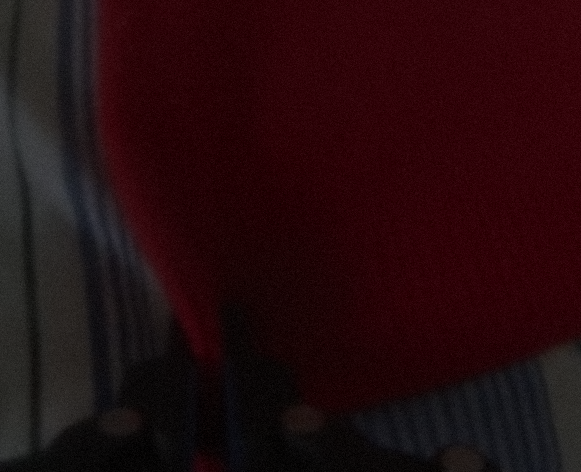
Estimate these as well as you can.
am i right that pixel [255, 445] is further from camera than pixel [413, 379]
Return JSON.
{"value": false}

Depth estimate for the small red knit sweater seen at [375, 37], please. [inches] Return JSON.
{"value_in": 5.4}

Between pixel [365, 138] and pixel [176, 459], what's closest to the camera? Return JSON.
{"value": "pixel [176, 459]"}

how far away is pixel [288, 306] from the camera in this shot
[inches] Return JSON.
{"value_in": 4.3}

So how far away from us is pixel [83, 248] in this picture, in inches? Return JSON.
{"value_in": 4.1}

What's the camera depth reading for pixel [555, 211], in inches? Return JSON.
{"value_in": 5.1}

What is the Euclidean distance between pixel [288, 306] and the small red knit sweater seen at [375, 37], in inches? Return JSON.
{"value_in": 3.2}

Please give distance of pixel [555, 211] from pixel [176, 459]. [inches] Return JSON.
{"value_in": 4.5}

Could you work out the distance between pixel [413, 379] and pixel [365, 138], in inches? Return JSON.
{"value_in": 2.3}

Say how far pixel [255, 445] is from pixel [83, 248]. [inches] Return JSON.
{"value_in": 2.2}

